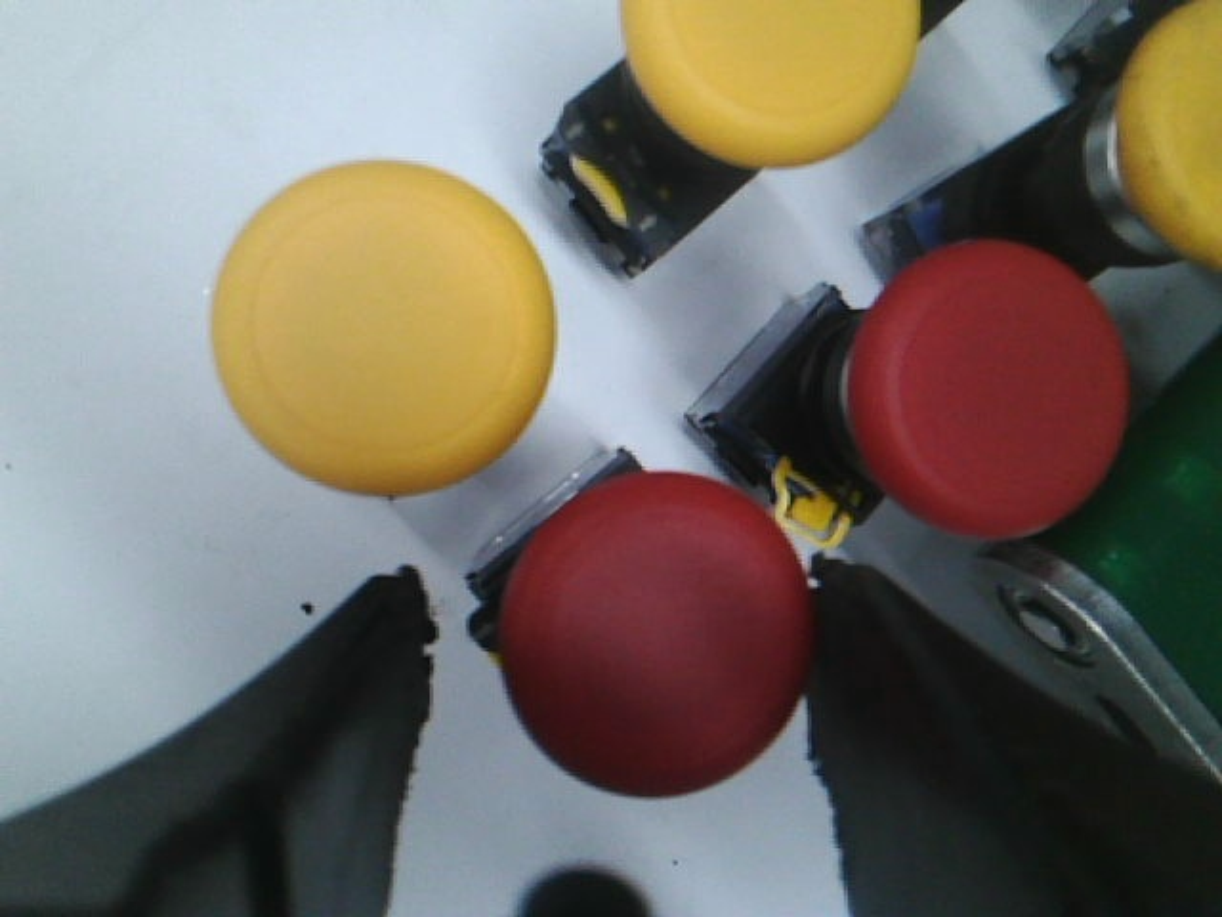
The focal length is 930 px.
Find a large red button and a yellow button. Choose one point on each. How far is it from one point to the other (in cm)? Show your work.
Large red button: at (659, 625), depth ≈ 11.1 cm
Yellow button: at (384, 323), depth ≈ 10.5 cm
Difference in the image plane ≈ 4.7 cm
Depth difference = 11.1 - 10.5 = 0.6 cm
Total distance = sqrt(difference in the image plane^2 + depth difference^2) = sqrt(4.7^2 + 0.6^2) = 4.7 cm
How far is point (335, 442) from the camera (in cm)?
10.4
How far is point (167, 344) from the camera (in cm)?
17.2
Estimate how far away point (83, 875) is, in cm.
5.9
